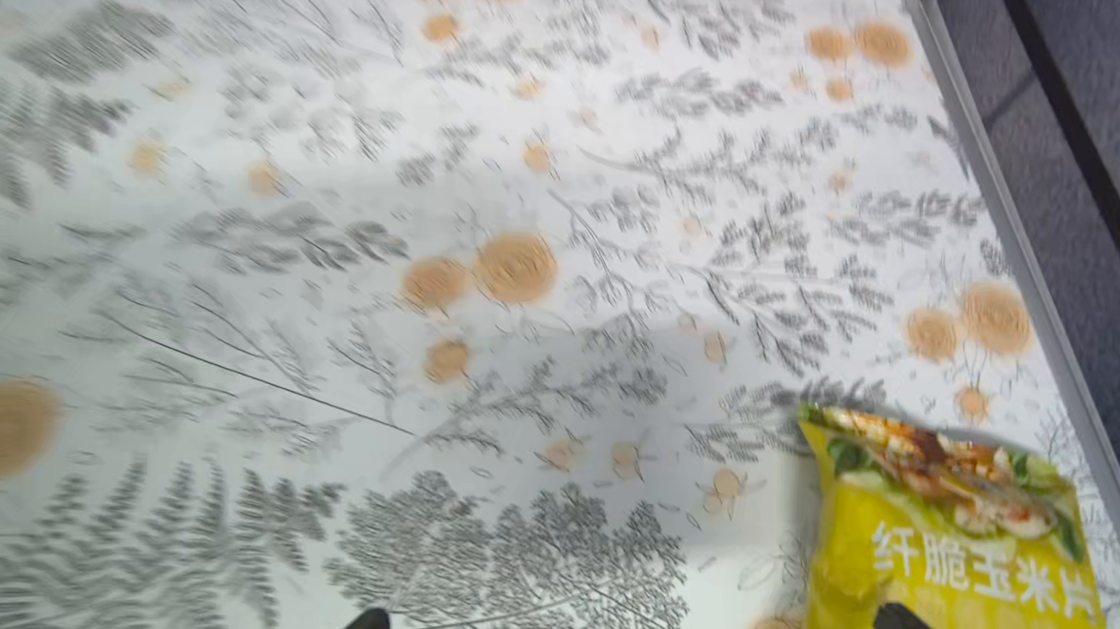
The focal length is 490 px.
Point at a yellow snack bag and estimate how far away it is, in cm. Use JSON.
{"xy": [951, 532], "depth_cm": 18.0}
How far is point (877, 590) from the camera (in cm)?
17.0
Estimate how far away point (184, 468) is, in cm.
19.9
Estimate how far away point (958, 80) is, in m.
0.390
